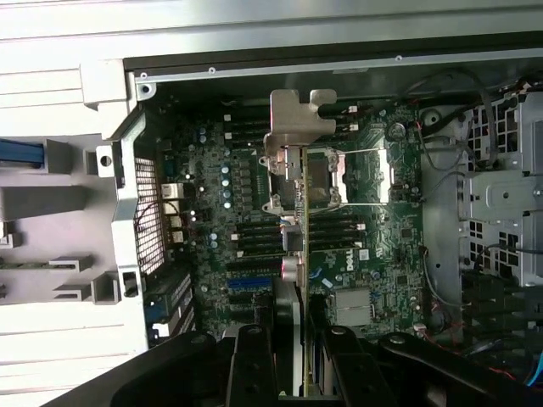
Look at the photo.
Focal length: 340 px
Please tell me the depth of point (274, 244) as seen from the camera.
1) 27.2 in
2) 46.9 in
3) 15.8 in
3) 15.8 in

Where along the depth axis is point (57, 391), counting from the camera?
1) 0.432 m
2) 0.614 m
1) 0.432 m

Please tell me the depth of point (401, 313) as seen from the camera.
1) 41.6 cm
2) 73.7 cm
1) 41.6 cm

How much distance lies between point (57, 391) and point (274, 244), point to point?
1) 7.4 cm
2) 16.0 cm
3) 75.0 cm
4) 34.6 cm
4) 34.6 cm

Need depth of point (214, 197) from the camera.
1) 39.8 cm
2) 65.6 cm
1) 39.8 cm

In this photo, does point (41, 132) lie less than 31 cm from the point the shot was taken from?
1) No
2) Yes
1) No

